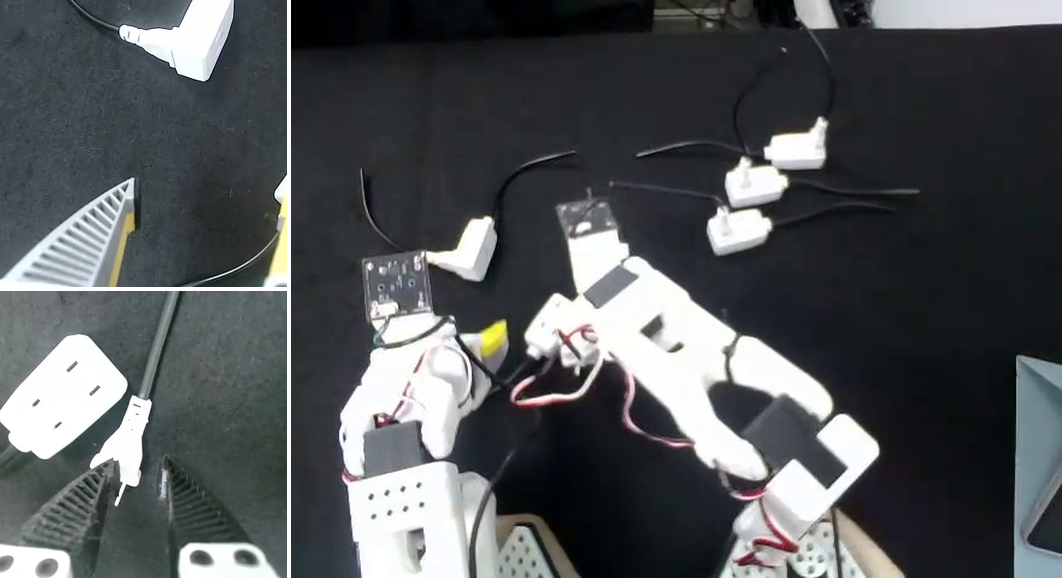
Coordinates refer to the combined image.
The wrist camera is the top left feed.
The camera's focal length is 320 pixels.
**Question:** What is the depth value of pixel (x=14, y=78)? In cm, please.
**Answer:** Roughly 20.2cm.

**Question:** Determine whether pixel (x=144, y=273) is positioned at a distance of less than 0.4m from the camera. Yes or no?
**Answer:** Yes.

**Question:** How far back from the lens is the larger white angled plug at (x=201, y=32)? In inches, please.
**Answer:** Roughly 6.6in.

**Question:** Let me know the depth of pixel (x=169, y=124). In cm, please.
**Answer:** Roughly 18.7cm.

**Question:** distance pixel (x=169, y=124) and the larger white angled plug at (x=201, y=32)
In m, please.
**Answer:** Roughly 0.053m.

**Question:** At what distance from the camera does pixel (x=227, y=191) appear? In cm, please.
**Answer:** Roughly 17.5cm.

